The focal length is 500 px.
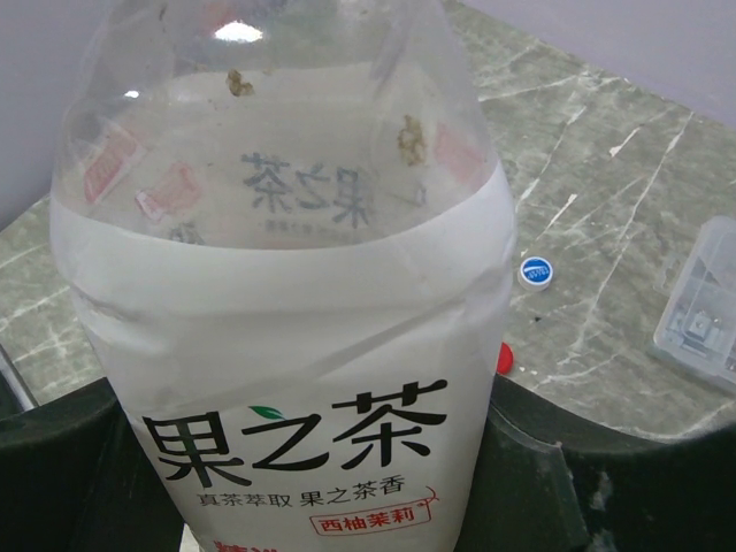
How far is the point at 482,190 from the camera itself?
0.238 ft

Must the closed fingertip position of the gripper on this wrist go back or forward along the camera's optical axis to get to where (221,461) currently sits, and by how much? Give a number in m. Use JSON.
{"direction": "back", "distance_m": 0.072}

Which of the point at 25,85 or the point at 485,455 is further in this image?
the point at 25,85

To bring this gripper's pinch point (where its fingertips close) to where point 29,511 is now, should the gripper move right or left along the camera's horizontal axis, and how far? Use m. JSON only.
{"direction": "left", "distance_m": 0.025}

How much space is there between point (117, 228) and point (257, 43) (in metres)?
0.033

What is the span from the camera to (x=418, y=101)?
72 mm

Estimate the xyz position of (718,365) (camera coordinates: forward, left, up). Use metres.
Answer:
(0.426, -0.288, -0.073)

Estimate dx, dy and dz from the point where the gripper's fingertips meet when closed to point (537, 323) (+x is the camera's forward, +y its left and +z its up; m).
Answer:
(0.328, -0.173, -0.027)

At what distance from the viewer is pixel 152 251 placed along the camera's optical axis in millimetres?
62

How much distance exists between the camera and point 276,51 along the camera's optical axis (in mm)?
69

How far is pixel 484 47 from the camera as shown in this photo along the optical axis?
625 millimetres

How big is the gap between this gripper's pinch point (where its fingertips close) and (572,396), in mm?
365

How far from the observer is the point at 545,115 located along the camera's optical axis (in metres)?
0.572

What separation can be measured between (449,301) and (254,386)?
0.029 meters

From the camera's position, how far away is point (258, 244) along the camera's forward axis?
0.063 metres

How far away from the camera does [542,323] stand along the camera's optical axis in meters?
0.475

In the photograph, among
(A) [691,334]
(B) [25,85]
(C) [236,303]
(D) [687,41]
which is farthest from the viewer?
(B) [25,85]

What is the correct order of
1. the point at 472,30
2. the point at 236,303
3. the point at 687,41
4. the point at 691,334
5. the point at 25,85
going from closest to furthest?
1. the point at 236,303
2. the point at 691,334
3. the point at 687,41
4. the point at 25,85
5. the point at 472,30

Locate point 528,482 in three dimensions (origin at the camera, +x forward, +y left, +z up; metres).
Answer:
(0.063, -0.020, -0.026)

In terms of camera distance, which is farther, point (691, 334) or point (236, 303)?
point (691, 334)

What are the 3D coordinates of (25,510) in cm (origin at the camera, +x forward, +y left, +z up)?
(5.6, 4.0, -2.8)

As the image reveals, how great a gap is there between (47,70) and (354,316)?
2.208 feet

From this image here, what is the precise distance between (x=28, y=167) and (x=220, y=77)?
2.299ft

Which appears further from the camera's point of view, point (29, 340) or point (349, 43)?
point (29, 340)

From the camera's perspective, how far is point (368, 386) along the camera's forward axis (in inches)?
2.75

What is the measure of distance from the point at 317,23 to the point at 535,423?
0.069 metres
